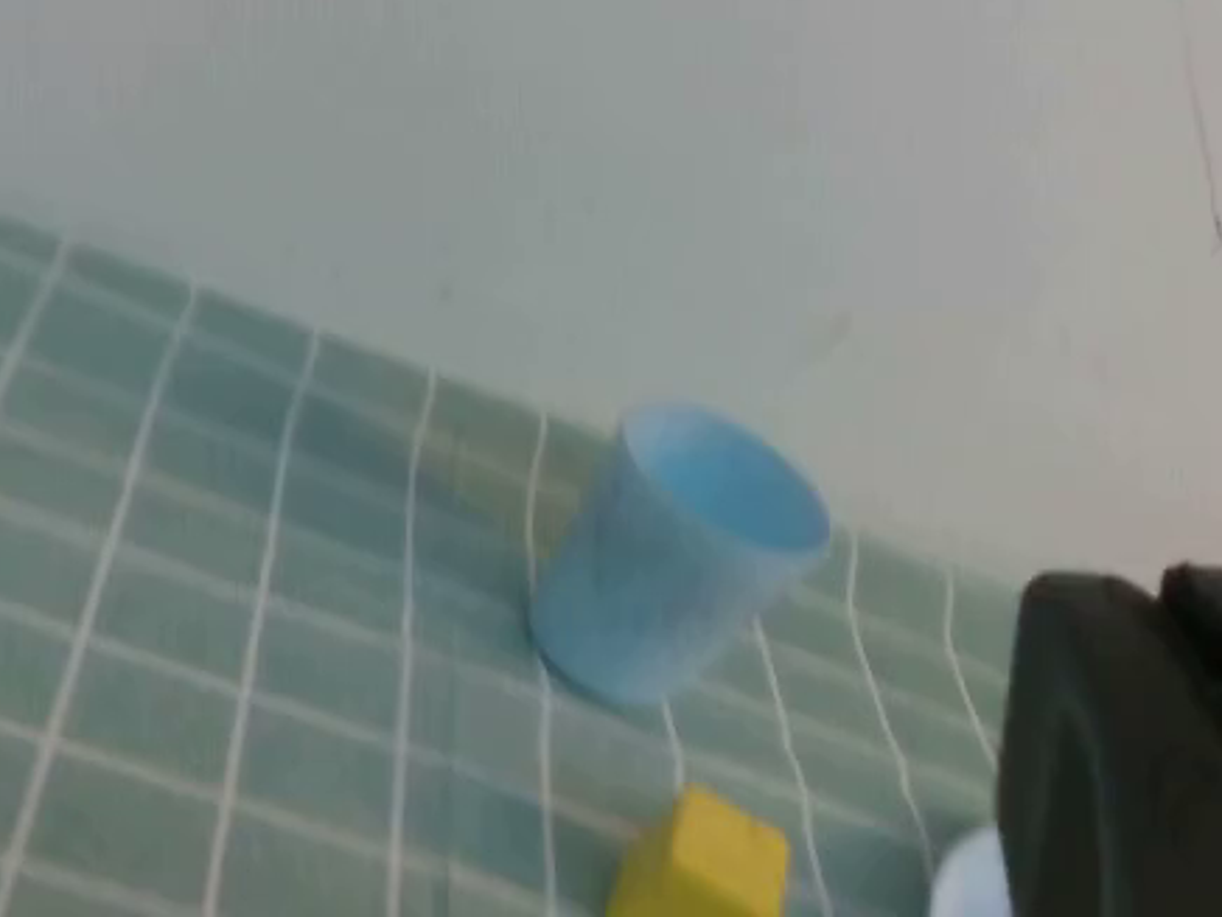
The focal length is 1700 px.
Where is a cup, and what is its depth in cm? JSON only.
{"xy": [676, 553], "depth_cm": 49.9}
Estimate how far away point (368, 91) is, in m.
0.553
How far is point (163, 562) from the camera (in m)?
0.472
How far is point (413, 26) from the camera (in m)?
0.543
